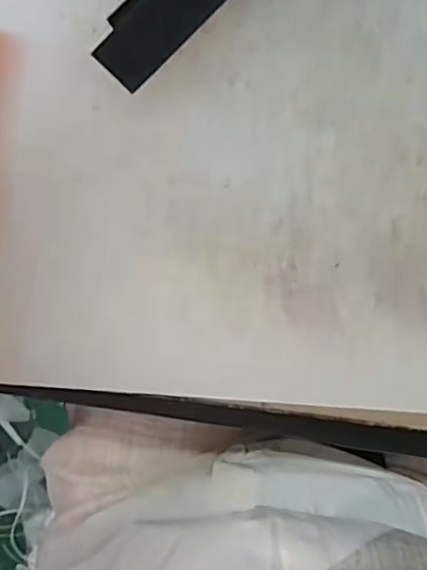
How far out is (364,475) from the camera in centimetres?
34.4

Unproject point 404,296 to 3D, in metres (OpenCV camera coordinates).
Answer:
(0.073, 0.004, 0.226)

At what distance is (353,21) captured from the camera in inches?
8.05

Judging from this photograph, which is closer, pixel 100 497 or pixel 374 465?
pixel 374 465

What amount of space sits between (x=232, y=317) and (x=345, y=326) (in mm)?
44

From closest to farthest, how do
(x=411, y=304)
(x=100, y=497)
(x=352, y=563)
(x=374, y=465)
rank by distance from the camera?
(x=411, y=304) → (x=352, y=563) → (x=374, y=465) → (x=100, y=497)

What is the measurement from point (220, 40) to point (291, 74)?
2.9cm

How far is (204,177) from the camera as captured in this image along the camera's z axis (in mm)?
221

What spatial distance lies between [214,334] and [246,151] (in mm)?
73

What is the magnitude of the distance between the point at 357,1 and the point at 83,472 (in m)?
0.34

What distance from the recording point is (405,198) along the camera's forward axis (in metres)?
0.22

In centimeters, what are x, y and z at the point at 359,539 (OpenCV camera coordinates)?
(6.8, 11.6, 28.5)

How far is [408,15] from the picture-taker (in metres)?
0.20

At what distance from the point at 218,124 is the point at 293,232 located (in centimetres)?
5.0

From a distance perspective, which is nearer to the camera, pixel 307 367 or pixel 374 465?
pixel 307 367

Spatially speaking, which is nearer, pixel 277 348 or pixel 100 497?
pixel 277 348

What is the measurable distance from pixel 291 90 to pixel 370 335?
98mm

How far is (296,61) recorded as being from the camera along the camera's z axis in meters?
0.21

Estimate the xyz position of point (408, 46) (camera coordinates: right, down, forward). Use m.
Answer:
(0.071, -0.087, 0.205)

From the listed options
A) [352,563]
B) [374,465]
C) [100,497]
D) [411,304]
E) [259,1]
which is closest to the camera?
[259,1]

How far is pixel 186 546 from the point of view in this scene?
0.920ft

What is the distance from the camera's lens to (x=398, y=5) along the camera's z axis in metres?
0.20

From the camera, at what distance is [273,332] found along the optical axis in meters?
0.23
